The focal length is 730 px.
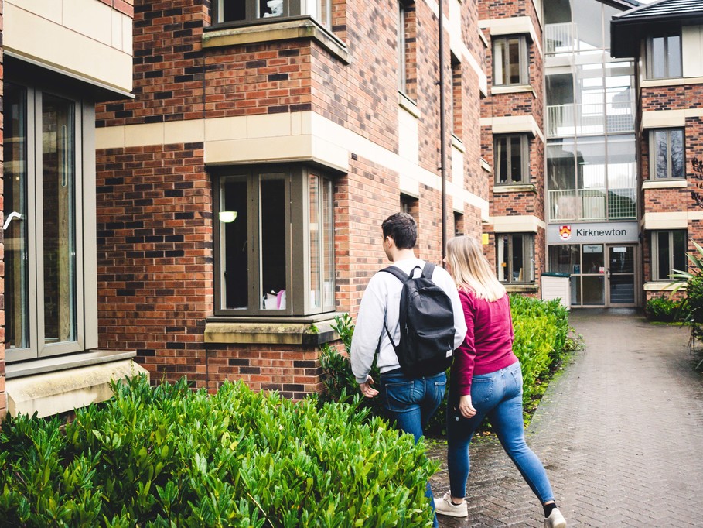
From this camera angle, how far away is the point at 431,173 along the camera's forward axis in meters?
12.7

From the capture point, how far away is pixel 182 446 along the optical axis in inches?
136

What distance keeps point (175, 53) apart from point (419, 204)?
515 centimetres

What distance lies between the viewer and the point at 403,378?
465 centimetres

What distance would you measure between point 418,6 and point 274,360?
6.90 metres

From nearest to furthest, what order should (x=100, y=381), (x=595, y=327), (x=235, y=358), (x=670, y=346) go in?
1. (x=100, y=381)
2. (x=235, y=358)
3. (x=670, y=346)
4. (x=595, y=327)

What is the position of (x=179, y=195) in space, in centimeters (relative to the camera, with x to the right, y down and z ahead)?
(-188, -75, 799)

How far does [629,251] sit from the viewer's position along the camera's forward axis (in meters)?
32.7

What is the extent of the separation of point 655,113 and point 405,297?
76.0 ft

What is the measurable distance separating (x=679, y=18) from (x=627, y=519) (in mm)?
23001

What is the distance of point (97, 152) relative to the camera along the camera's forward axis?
8.22 meters

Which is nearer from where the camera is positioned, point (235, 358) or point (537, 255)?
point (235, 358)

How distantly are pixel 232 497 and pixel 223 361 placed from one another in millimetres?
4875

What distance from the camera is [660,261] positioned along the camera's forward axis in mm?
25619

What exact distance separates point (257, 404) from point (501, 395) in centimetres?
161

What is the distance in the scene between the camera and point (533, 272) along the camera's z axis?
2614cm

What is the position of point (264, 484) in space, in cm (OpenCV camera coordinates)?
(-38, 96, 319)

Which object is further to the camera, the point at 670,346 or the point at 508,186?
the point at 508,186

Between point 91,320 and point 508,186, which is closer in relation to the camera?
point 91,320

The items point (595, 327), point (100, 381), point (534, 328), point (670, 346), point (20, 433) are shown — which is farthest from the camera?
point (595, 327)

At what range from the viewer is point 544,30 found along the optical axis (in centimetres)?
3409

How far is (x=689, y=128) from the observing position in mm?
24389

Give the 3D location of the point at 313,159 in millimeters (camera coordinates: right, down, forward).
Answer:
(-399, -1103, 7715)
